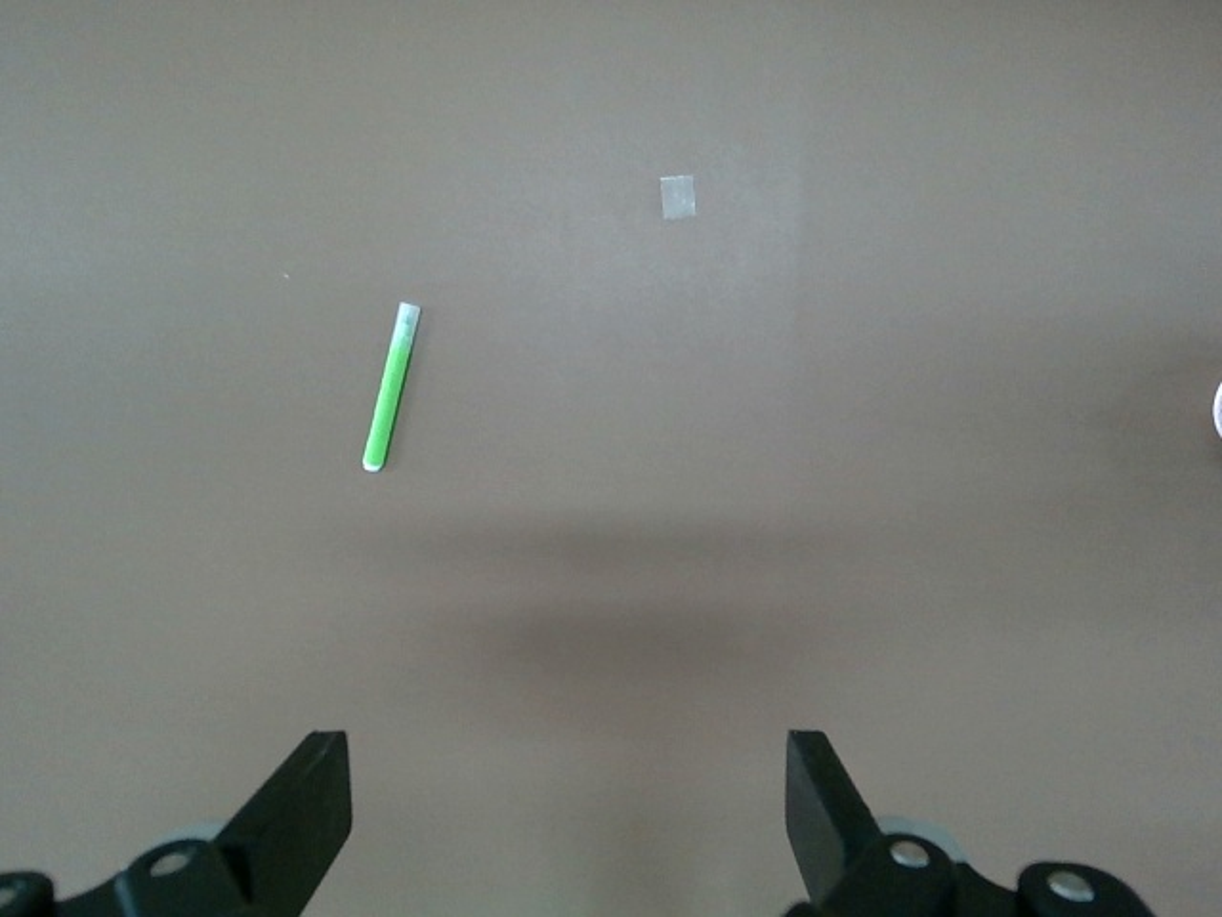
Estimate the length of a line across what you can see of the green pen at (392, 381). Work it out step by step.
Actual size ≈ 13.1 cm
Edge pixels: (371, 471), (411, 304)
Size in the image = √((411 - 371)² + (471 - 304)²) = 172 px
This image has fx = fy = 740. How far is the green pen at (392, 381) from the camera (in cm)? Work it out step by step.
Distance from the camera = focal length × actual size / size in the image = 740 × 13.1 / 172 = 56.4 cm
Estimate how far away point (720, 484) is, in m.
0.572
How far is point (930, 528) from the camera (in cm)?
57.3
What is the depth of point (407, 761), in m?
0.612
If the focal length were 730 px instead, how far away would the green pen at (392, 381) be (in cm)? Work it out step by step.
Distance from the camera = focal length × actual size / size in the image = 730 × 13.1 / 172 = 55.6 cm
